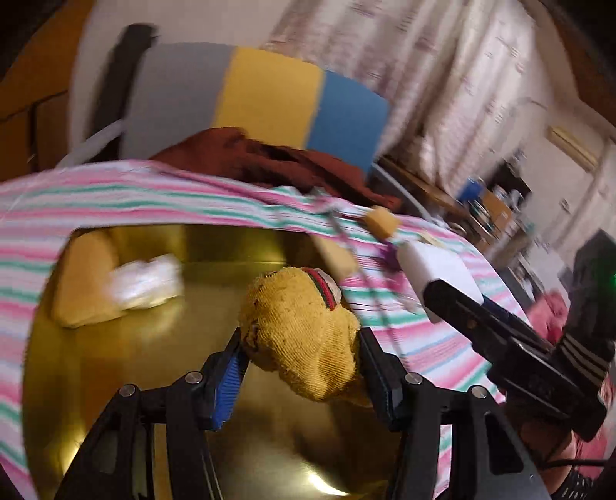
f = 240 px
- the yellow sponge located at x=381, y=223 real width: 6.5 cm
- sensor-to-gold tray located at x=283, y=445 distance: 14.5 cm
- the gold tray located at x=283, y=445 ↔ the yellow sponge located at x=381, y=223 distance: 40.3 cm
